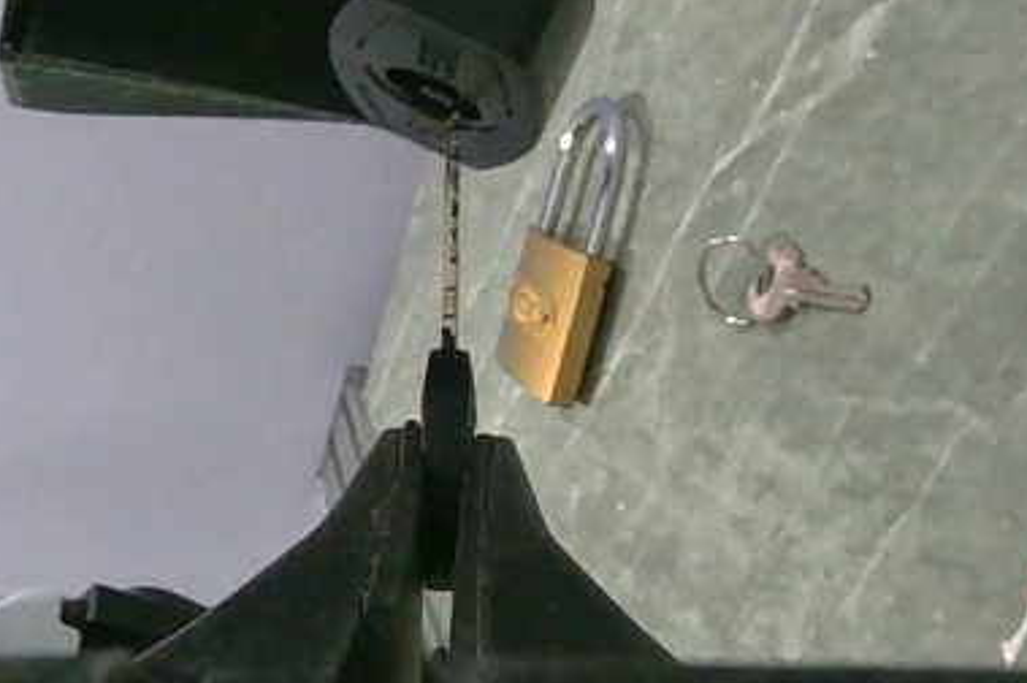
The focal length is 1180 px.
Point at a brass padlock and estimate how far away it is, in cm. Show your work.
Position in the image: (559, 272)
Edges: (531, 394), (611, 101)
Apparent size = sqrt((611 - 531)^2 + (394 - 101)^2) = 304 px
Real size ≈ 10.1 cm
Distance from the camera = focal length * real size / apparent size = 1180 * 10.1 / 304 = 39.2 cm
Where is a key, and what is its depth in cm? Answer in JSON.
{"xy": [792, 288], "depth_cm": 27.7}
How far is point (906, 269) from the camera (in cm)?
24.3
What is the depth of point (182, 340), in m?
0.692
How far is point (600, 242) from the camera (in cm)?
38.0
